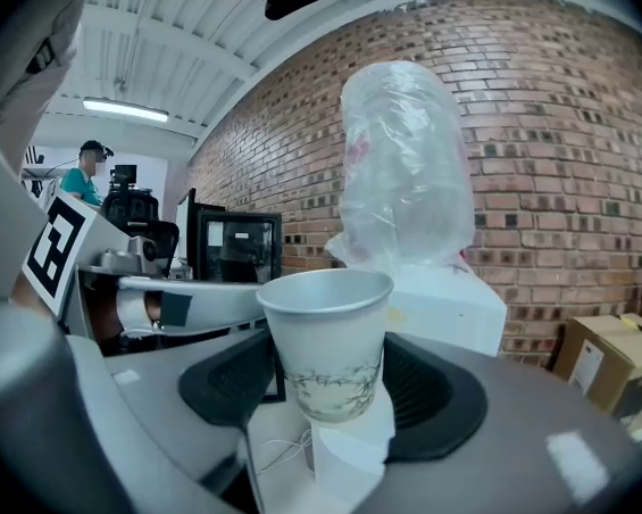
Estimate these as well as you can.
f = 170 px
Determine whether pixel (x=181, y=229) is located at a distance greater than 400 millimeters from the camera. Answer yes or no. yes
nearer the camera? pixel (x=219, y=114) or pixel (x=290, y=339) pixel (x=290, y=339)
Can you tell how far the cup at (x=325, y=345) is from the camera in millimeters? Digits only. 65
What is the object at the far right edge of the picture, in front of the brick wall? A cardboard box
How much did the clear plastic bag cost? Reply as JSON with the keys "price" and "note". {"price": null, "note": "The photo doesn't show what the bag cost."}
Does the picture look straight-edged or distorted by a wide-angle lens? It looks distorted by a wide-angle lens, with curved lines and dark corners.
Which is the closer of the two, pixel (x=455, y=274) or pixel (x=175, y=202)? pixel (x=455, y=274)
